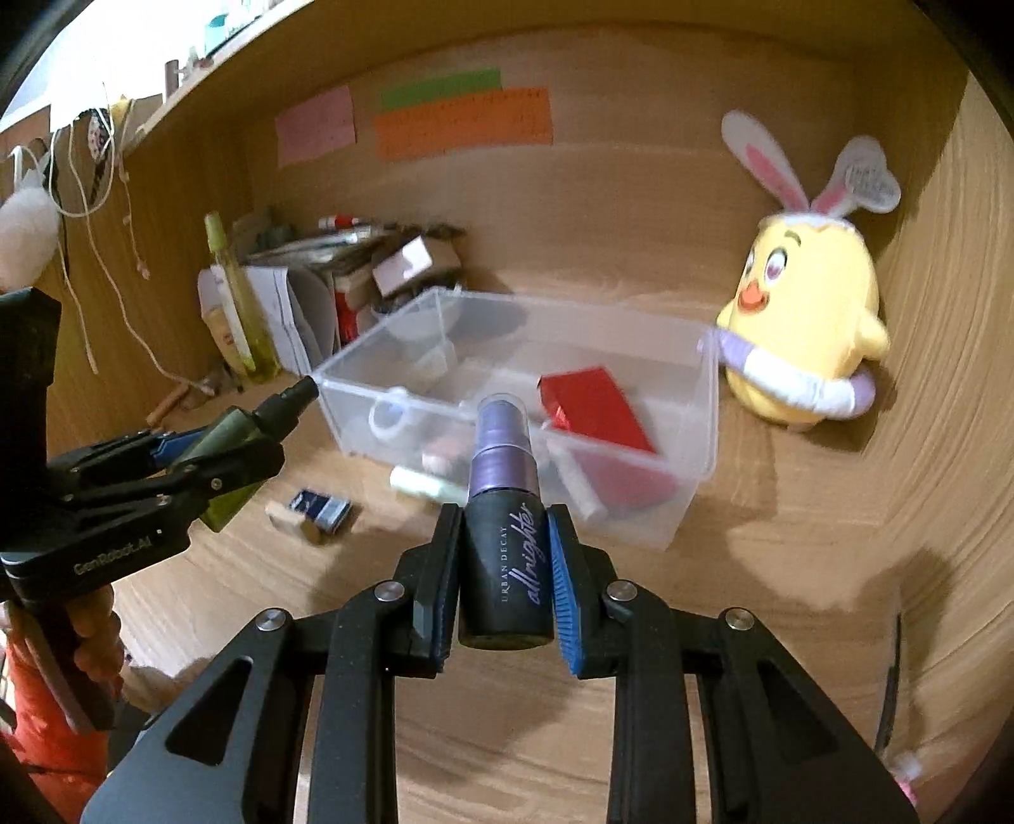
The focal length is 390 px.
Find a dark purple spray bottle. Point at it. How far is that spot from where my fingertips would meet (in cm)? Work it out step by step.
Where the fingertips would meet: pixel (503, 527), depth ≈ 12.9 cm
Dark purple spray bottle: pixel (505, 547), depth ≈ 9.9 cm
Ahead = object depth − fingertip depth = 9.9 − 12.9 = -3.0 cm
Right of the fingertips ≈ 0.0 cm
Down from the fingertips ≈ -0.3 cm
Distance = √(ahead² + right² + down²) = √((-3.0)² + 0.0² + (-0.3)²) = 3.0 cm
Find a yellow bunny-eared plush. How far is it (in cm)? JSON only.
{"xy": [808, 298], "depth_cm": 19.9}
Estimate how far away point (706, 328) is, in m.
0.269
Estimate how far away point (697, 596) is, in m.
0.182
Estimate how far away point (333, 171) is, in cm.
40.0
